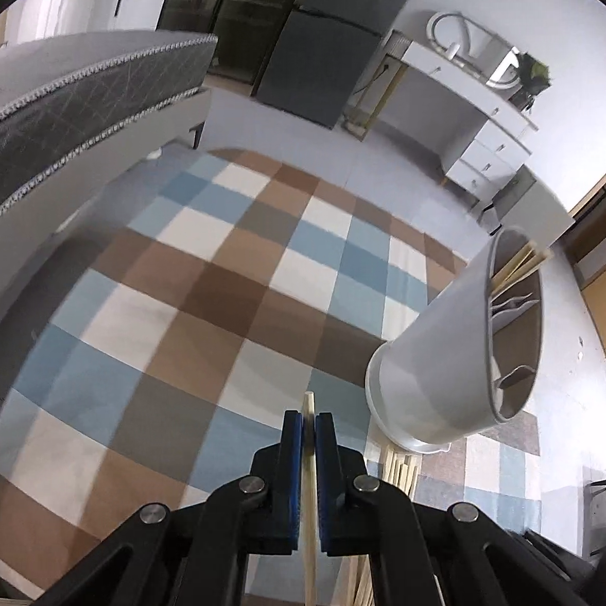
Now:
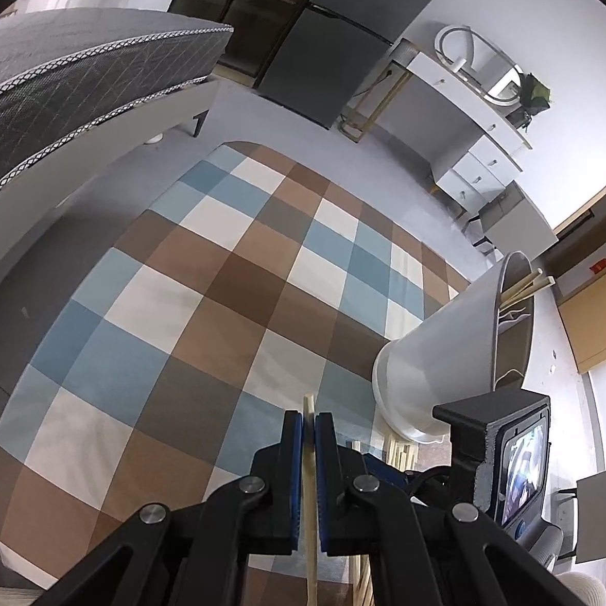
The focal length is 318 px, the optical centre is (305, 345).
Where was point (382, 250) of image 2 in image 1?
[378, 245]
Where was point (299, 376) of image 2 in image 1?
[282, 387]
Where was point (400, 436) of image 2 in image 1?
[400, 447]
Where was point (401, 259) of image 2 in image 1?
[401, 253]
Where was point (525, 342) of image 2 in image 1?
[535, 331]
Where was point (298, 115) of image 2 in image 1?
[299, 118]
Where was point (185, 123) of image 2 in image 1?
[182, 137]
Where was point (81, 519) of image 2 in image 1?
[62, 535]
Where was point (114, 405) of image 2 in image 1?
[89, 425]
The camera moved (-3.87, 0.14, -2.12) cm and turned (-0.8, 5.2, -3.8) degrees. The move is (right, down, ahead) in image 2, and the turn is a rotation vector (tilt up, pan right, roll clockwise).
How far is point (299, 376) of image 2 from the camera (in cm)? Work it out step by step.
Same point in image 1: (282, 387)
Lens distortion: small
With the camera's turn undone = (282, 387) rotated by (0.8, -5.2, 3.8) degrees = (250, 380)
Disparity in x = 250 - 299 = -49 px
Pixels from centre = 250 - 305 = -55 px
Depth = (focal length * move right - pixels from centre * move ahead) / disparity = (318 * (-3.87) - (-55) * (-2.12)) / (-49) = (-1230.66 - 116.6) / (-49) = -1347.26 / (-49) = 27.5 cm
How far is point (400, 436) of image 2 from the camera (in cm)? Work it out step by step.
Same point in image 1: (400, 447)
Lens distortion: too large to triangulate
Depth ~ 29.4 cm
